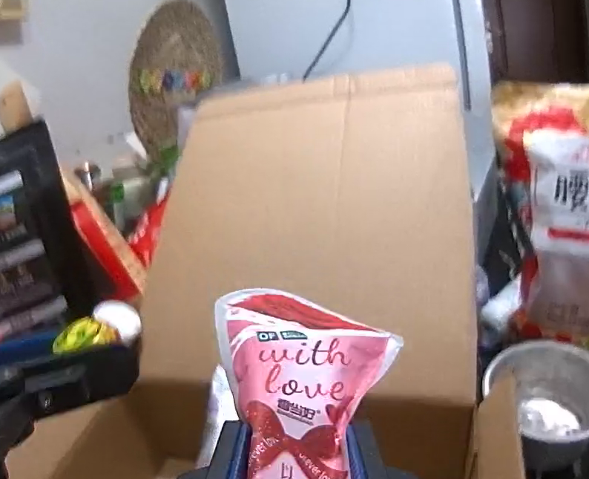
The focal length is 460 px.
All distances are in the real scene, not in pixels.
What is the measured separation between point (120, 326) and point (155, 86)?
0.37m

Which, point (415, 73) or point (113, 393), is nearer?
point (113, 393)

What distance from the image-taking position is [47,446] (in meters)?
0.23

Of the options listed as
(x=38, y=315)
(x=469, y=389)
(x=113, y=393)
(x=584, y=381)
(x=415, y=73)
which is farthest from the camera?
(x=415, y=73)

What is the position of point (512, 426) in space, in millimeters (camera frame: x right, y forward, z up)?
(95, 169, -77)

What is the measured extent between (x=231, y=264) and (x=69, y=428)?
0.508 feet

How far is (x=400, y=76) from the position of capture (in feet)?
1.13

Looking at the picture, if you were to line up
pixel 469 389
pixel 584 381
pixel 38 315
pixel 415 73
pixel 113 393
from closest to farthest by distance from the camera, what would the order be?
pixel 113 393, pixel 469 389, pixel 584 381, pixel 38 315, pixel 415 73

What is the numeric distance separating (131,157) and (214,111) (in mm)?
291

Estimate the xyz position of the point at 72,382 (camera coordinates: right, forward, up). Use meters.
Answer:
(-0.067, 0.120, -0.040)

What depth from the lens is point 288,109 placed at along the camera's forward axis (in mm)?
365

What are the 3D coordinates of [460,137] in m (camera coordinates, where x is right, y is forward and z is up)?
(0.114, 0.299, 0.074)

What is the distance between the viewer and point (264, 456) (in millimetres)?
104

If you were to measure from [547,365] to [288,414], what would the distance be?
273 millimetres

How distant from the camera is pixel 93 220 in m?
0.32

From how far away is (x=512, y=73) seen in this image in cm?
314.8

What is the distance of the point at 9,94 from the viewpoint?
294mm

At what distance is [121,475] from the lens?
0.28m

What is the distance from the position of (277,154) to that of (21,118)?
0.20 meters

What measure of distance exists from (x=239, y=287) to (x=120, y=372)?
16.2 centimetres

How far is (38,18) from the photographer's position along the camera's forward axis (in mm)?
533

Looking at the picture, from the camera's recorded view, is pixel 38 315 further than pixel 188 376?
Yes
